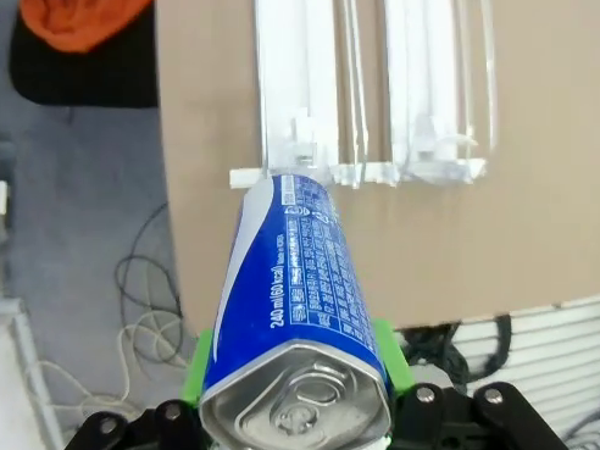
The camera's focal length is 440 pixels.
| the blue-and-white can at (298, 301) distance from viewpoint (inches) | 4.8 |
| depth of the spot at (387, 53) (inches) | 15.1 |
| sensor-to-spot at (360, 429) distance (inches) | 4.5 |
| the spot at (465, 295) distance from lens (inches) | 17.8 |
